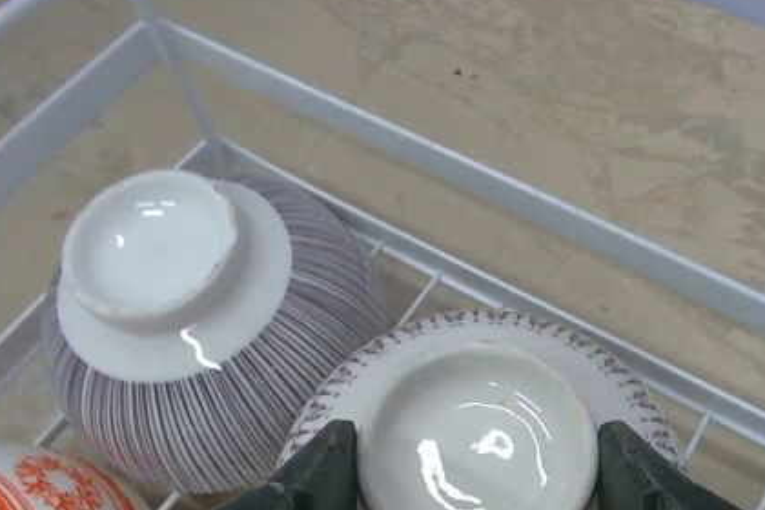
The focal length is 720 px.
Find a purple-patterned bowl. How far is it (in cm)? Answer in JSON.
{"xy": [208, 297], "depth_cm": 19.2}
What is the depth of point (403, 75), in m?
0.359
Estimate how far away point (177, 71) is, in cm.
23.8
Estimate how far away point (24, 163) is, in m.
0.211
